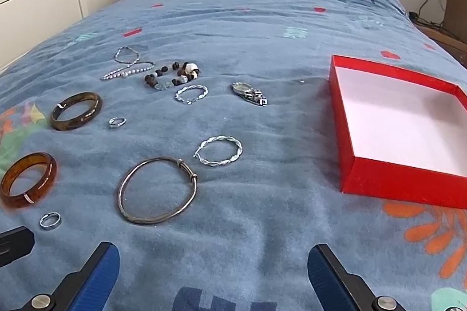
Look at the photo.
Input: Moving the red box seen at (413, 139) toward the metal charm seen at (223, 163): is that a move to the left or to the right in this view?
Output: Left
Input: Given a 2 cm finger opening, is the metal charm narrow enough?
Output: No
